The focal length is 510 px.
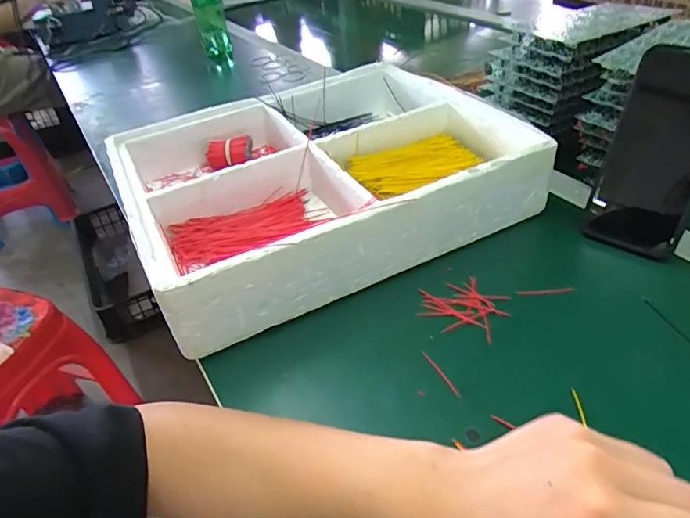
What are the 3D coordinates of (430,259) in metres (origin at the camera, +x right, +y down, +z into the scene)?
(0.080, 0.000, 0.470)

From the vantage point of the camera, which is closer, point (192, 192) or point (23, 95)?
point (192, 192)

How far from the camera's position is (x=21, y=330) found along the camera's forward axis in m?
0.92

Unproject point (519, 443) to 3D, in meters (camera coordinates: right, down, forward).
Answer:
(0.086, 0.091, 0.250)

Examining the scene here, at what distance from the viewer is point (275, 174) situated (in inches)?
20.47

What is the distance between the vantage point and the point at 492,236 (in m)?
0.50

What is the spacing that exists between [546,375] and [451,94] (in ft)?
1.09

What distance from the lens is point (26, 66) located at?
2.02m

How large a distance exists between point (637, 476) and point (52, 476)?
272 millimetres

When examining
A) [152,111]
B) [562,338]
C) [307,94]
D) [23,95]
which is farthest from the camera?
[23,95]

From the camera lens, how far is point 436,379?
0.36 meters

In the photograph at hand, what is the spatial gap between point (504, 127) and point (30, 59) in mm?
2109

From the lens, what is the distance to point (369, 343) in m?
0.40

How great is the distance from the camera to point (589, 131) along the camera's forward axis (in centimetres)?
53.0

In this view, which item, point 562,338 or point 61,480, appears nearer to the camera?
point 61,480

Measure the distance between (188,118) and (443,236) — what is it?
1.191ft

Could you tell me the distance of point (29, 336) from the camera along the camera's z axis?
91.5 centimetres

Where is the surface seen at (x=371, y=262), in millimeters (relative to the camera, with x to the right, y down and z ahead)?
(23, 3, 436)

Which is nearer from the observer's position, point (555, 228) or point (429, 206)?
point (429, 206)

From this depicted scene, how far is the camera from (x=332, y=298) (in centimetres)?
44.0

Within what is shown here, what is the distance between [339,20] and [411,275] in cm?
137.4

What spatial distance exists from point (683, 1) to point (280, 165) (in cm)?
78.5

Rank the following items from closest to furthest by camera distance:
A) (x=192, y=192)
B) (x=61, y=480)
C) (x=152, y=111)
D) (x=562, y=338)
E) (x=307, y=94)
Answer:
(x=61, y=480), (x=562, y=338), (x=192, y=192), (x=307, y=94), (x=152, y=111)
